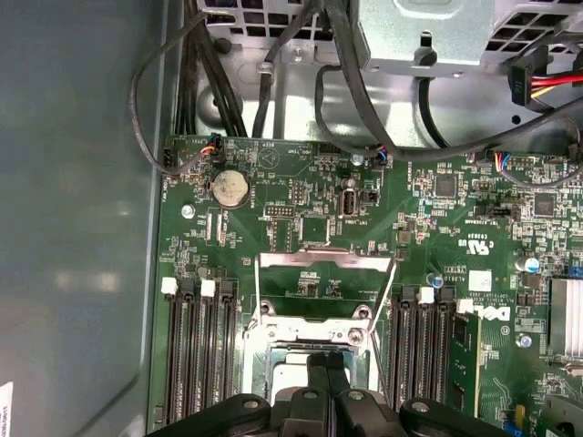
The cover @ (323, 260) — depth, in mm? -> Somewhere near 202 mm.
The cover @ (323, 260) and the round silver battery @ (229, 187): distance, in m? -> About 0.067 m apart.
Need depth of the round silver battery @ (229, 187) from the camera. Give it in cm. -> Somewhere near 19.9 cm.
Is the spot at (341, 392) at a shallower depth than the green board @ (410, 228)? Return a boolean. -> True
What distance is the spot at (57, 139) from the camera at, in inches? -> Looks like 4.6 in.
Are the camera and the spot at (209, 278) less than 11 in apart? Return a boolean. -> True
